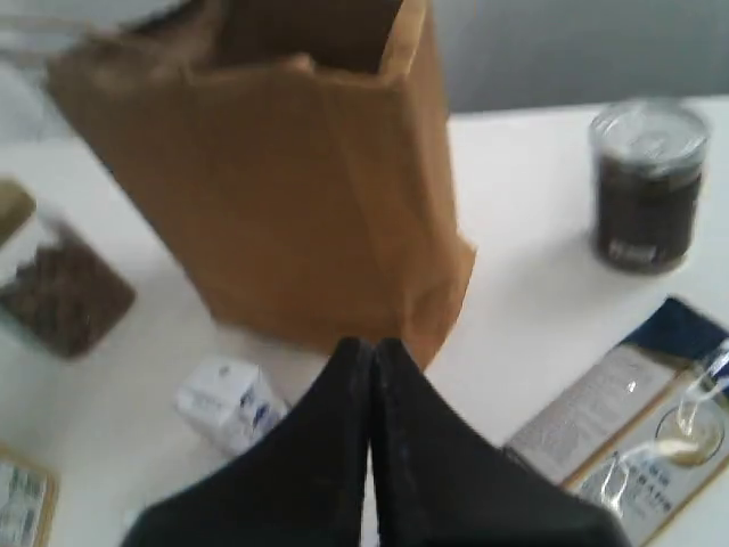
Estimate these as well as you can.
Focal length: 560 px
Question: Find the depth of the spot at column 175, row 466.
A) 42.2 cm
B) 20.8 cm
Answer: A) 42.2 cm

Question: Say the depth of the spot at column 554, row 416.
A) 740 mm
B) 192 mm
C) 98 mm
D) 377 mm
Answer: D) 377 mm

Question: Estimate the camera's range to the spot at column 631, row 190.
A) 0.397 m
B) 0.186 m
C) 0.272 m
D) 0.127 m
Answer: A) 0.397 m

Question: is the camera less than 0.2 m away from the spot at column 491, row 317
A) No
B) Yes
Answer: A) No

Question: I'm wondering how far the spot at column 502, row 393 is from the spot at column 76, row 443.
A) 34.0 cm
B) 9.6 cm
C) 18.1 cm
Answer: A) 34.0 cm

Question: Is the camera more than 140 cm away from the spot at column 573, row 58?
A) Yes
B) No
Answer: B) No

